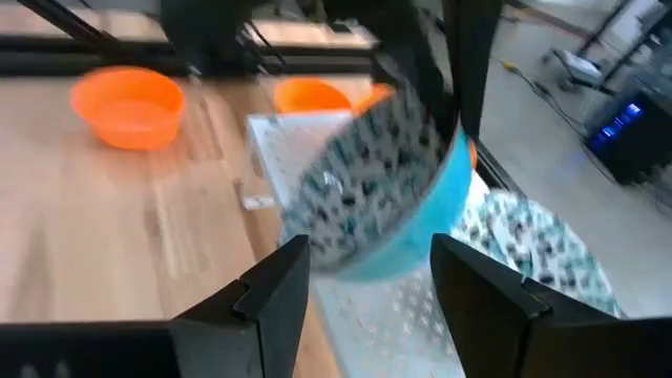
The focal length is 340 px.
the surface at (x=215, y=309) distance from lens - 6 centimetres
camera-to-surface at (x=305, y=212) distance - 22 centimetres
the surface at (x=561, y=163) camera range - 230 centimetres
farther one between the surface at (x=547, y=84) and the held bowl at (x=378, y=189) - the surface at (x=547, y=84)
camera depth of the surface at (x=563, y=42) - 373 centimetres
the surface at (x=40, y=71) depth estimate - 47 centimetres
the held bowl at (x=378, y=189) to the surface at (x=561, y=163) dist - 257 centimetres
